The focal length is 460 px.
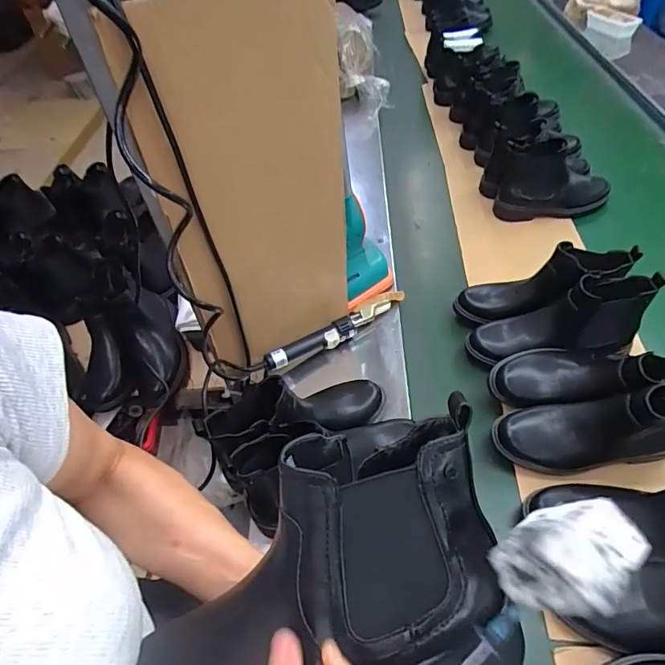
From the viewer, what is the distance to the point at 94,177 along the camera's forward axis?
1151 millimetres

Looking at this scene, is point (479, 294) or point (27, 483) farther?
point (479, 294)

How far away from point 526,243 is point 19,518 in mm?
1060

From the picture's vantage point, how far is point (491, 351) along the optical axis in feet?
2.529

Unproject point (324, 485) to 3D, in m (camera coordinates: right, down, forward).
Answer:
(-0.005, 0.084, 0.251)

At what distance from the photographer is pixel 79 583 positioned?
0.217m

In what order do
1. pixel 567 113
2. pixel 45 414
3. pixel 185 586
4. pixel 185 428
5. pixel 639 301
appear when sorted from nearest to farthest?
pixel 45 414 → pixel 185 586 → pixel 639 301 → pixel 185 428 → pixel 567 113

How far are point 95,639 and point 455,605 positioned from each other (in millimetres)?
185

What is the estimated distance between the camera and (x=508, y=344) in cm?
76.0

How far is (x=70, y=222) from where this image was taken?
1.141 metres

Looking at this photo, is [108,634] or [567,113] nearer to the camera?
[108,634]

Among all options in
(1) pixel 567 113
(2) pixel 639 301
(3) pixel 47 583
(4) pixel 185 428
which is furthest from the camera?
(1) pixel 567 113

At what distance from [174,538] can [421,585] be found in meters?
0.210

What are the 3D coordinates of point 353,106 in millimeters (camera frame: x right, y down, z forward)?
(70, -744, 1506)

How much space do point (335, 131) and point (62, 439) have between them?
0.534 metres

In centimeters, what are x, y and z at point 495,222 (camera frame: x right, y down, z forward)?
(38.3, -25.8, 107.7)

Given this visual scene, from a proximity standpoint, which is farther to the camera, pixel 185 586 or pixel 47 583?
pixel 185 586

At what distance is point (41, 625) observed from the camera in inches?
7.77

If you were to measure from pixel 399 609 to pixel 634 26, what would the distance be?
2.191 metres

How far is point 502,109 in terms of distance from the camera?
3.689 ft

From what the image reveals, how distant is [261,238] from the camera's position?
0.932 m

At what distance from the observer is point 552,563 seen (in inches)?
8.38

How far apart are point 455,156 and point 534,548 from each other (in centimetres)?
113.1
